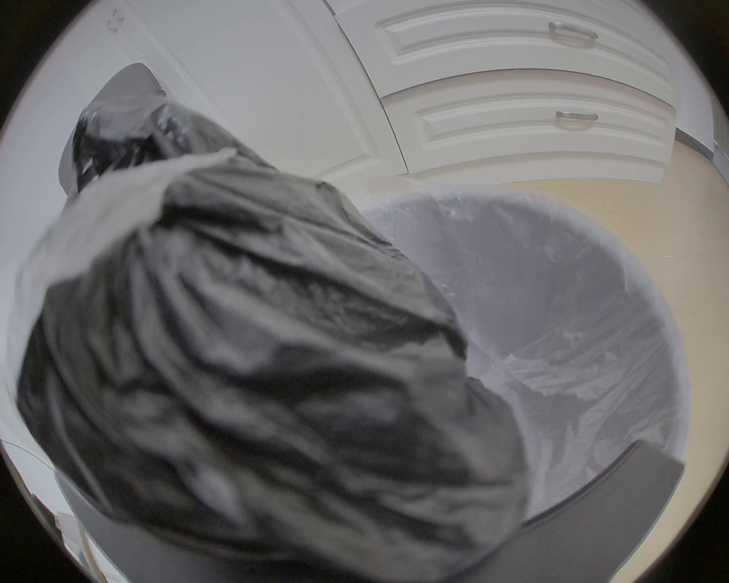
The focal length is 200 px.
Range to pixel (363, 117)? approx. 0.316m
Range to pixel (325, 126)? approx. 0.341m
Range to pixel (344, 116)? approx. 0.319m
Range to pixel (505, 141)? approx. 0.288m
